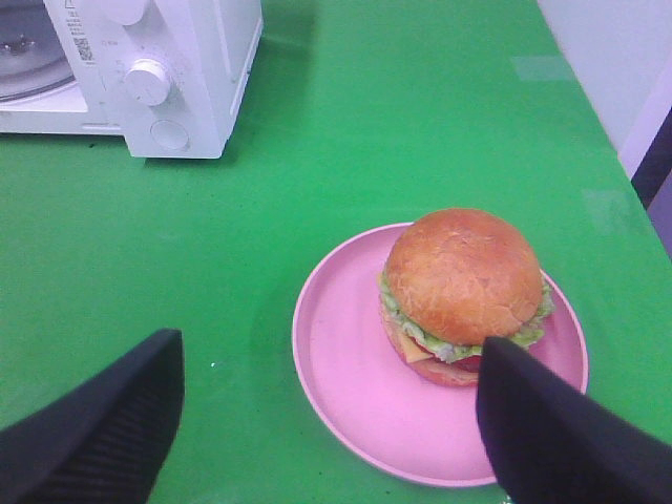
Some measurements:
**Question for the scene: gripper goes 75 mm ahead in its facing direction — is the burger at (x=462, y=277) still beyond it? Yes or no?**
yes

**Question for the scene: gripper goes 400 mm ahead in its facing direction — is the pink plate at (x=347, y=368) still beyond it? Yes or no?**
no

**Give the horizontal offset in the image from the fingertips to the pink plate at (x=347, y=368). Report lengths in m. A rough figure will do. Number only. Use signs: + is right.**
0.01

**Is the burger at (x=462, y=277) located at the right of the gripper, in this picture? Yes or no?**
yes

